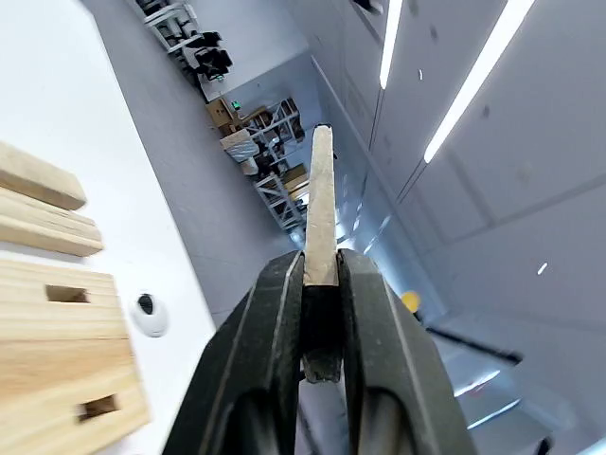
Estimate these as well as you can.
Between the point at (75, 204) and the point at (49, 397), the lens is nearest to the point at (49, 397).
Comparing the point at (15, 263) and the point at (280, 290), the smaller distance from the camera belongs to the point at (280, 290).
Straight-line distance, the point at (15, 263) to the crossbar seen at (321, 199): 0.227 m.
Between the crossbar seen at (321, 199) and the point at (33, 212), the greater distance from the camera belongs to the point at (33, 212).
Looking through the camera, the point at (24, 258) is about 0.230 m away.
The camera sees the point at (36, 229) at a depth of 0.229 m.
